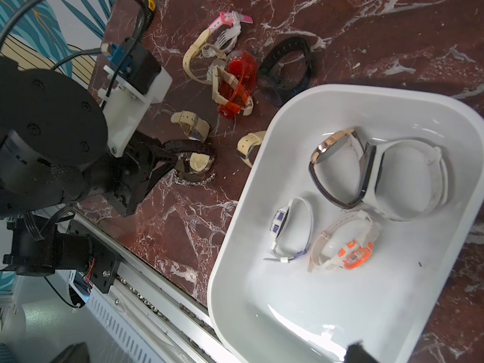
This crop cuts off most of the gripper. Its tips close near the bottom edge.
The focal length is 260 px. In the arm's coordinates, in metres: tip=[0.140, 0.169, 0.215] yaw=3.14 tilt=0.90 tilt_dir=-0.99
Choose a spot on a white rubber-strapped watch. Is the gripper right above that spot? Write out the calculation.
White rubber-strapped watch: pixel (431, 152)
Spot straight below the gripper: (331, 309)
Error right in the picture ~ 0.095 m
Error up in the picture ~ 0.124 m
Picture right, in the arm's axes = (cos(yaw), sin(yaw)) = (cos(3.14), sin(3.14)) = (-1.000, 0.002)
Picture up, in the arm's axes = (-sin(yaw), cos(yaw)) = (-0.002, -1.000)
Move = error right * picture right + error up * picture up = 0.095 * (-1.000, 0.002) + 0.124 * (-0.002, -1.000) = (-0.095, -0.124) m
Target = tip + move = (0.140, 0.169) + (-0.095, -0.124) = (0.045, 0.045) m
Distance to move = sqrt((-0.095)**2 + (-0.124)**2) = 0.156 m
Lined up (within 0.02 m)? 0.156 >= 0.02, so no
